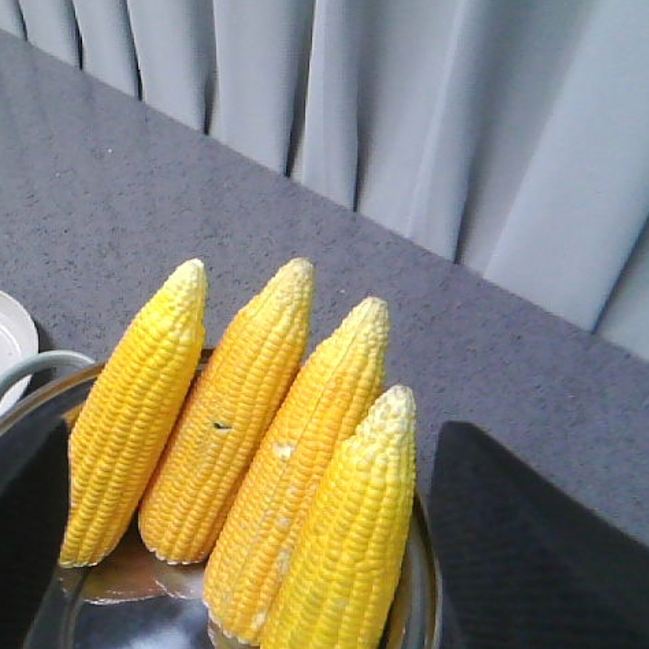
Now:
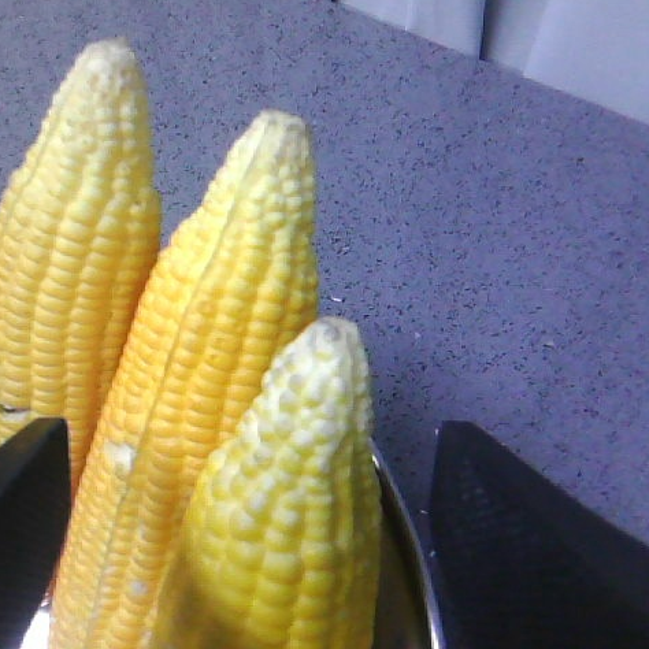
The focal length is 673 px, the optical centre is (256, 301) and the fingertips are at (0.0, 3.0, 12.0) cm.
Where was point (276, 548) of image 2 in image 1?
[376, 475]
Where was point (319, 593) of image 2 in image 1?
[392, 497]
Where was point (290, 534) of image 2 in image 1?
[382, 470]
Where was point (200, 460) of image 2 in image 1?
[326, 453]
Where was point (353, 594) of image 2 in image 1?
[404, 503]
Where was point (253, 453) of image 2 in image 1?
[367, 437]
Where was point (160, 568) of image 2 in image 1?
[297, 511]
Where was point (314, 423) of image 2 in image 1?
[394, 424]
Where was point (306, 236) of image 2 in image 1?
[383, 353]
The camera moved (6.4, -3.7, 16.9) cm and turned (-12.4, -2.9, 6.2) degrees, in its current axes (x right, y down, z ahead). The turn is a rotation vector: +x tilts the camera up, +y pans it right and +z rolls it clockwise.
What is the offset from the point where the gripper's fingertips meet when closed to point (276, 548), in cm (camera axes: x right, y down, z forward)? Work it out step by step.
Same point in image 1: (376, 475)
Lens distortion: small
Without the rotation = (376, 475) rotated by (12.4, 2.9, -6.2) degrees = (418, 312)
Disparity in y = 312 - 548 = -236 px
Pixels from centre = 312 - 301 = 11 px
Depth = (focal length * move down - pixels from centre * move ahead) / disparity = (673 * (-3.7) - 11 * 16.9) / (-236) = (-2490.1 - 185.9) / (-236) = -2676 / (-236) = 11.3 cm
Right of the camera = (x - centre x) * depth / focal length = (276 - 256) * 11.3 / 673 = 0.3 cm
Down from the camera = (y - centre y) * depth / focal length = (548 - 301) * 11.3 / 673 = 4.1 cm
Offset = (right, down, depth) - fingertips = (0.3, 4.1, 11.3) - (0.0, 3.0, 12.0) = (0.3, 1.1, -0.7) cm
Is that point where the fingertips would close? yes
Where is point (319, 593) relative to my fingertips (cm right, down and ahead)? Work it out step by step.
Same point in image 1: (392, 497)
Lens distortion: small
Without the rotation = (392, 497) rotated by (12.4, 2.9, -6.2) degrees = (435, 331)
Disparity in y = 331 - 593 = -262 px
Pixels from centre = 331 - 301 = 30 px
Depth = (focal length * move down - pixels from centre * move ahead) / disparity = (673 * (-3.7) - 30 * 16.9) / (-262) = (-2490.1 - 507) / (-262) = -2997.1 / (-262) = 11.4 cm
Right of the camera = (x - centre x) * depth / focal length = (319 - 256) * 11.4 / 673 = 1.1 cm
Down from the camera = (y - centre y) * depth / focal length = (593 - 301) * 11.4 / 673 = 4.9 cm
Offset = (right, down, depth) - fingertips = (1.1, 4.9, 11.4) - (0.0, 3.0, 12.0) = (1.1, 1.9, -0.6) cm
Is that point where the fingertips would close? maybe
